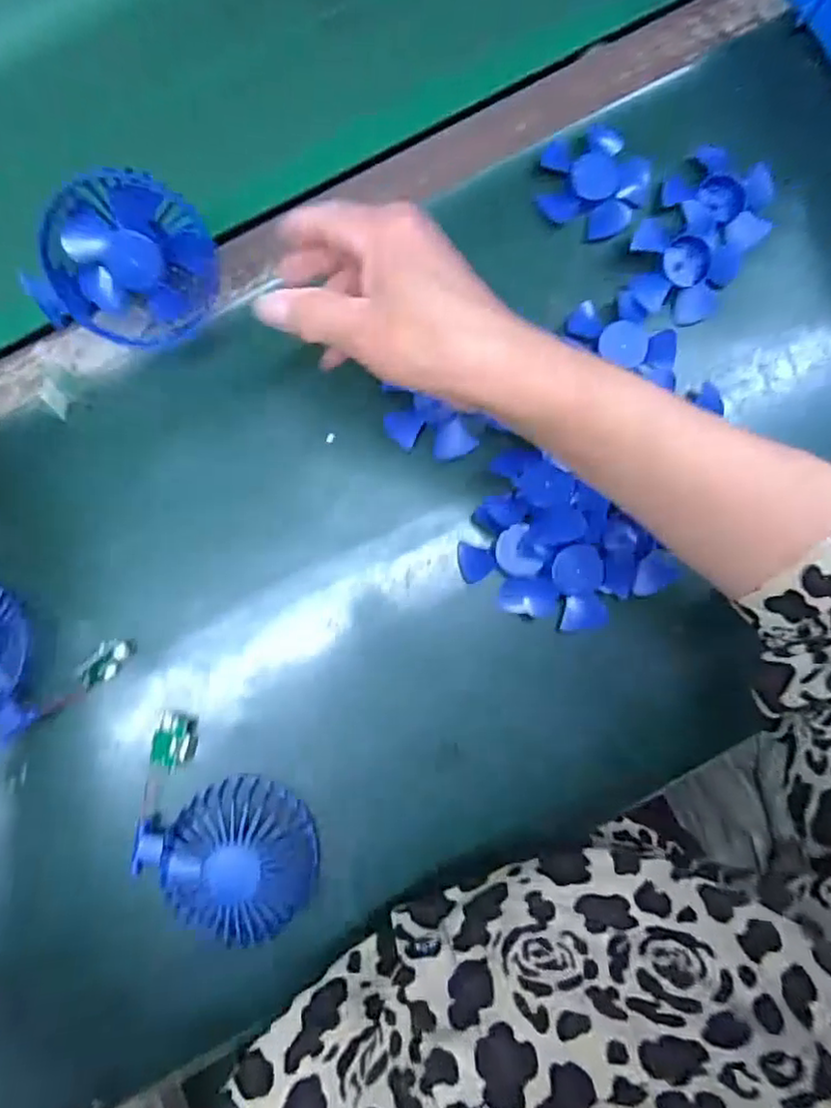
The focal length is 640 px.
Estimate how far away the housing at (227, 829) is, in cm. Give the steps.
Endpoints: (148, 760), (315, 888)
True span ~ 12.5 cm
Span in the image = sqrt((315 - 148)**2 + (888 - 760)**2) = 210 px
Distance = focal length * true span / span in the image = 640 * 12.5 / 210 = 38.1 cm
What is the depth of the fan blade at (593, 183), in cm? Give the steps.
Endpoints: (536, 196), (649, 196)
True span ~ 7.4 cm
Span in the image = 649 - 536 = 113 px
Distance = focal length * true span / span in the image = 640 * 7.4 / 113 = 41.9 cm
